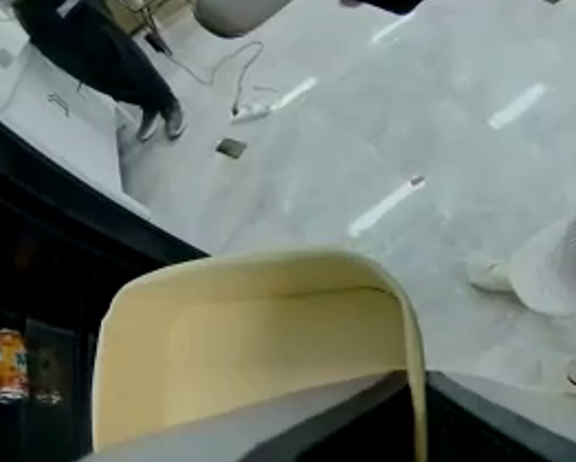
From the viewpoint of this photo, pixel x=172, y=51 is 229 centimeters away.
From the viewpoint of this photo, pixel x=113, y=122 is 186 centimeters away.
From the viewpoint of this photo, pixel x=530, y=18 is 99 centimeters away.
From the viewpoint of this photo, pixel x=313, y=328 is 15 centimeters away.
